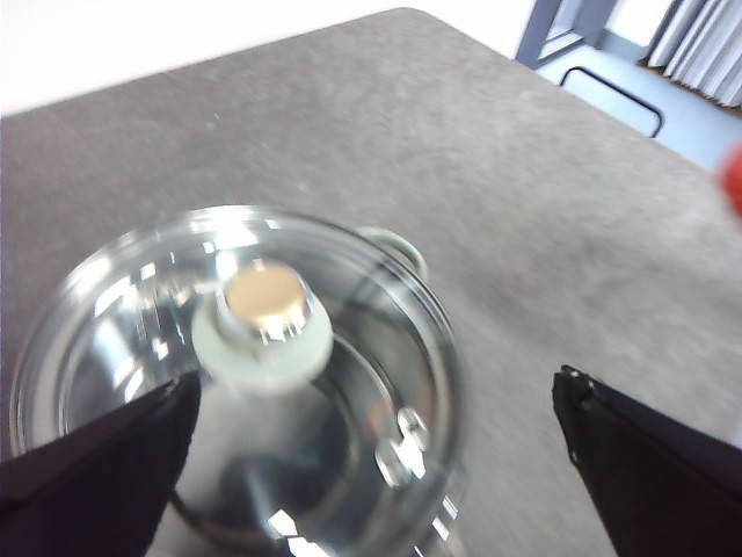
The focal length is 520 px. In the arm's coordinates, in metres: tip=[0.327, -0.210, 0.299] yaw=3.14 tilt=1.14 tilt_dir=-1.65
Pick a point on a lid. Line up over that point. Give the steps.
Lid: at (318, 342)
Spot straight below the gripper: below the image
Gap right in the image ~ -0.015 m
Gap up in the image ~ 0.097 m
Image right, in the arm's axes = (cos(yaw), sin(yaw)) = (cos(3.14), sin(3.14)) = (-1.000, 0.002)
Image up, in the arm's axes = (-sin(yaw), cos(yaw)) = (-0.002, -1.000)
Move = gap right * image right + gap up * image up = -0.015 * (-1.000, 0.002) + 0.097 * (-0.002, -1.000) = (0.015, -0.097) m
New position = tip + move = (0.327, -0.210) + (0.015, -0.097) = (0.342, -0.307) m
Distance to move = sqrt(0.015**2 + (-0.097)**2) = 0.098 m
Lined up already (within 0.02 m)? 0.098 >= 0.02, so no
